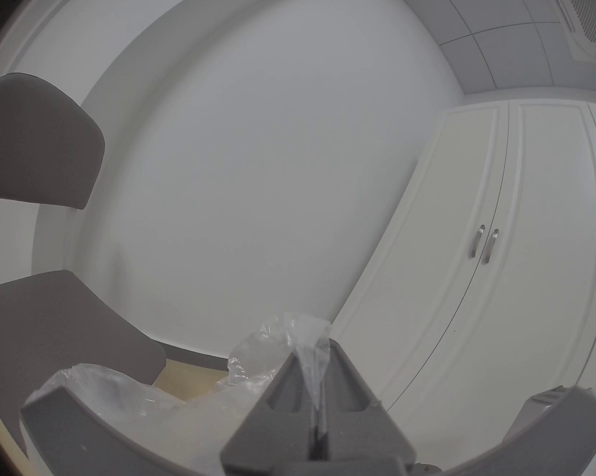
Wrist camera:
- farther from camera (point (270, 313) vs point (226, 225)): Point (270, 313).
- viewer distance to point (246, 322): 80.9 centimeters.
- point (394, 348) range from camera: 48.0 centimeters.
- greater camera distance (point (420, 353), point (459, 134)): Point (459, 134).
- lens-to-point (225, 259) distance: 71.8 centimeters.
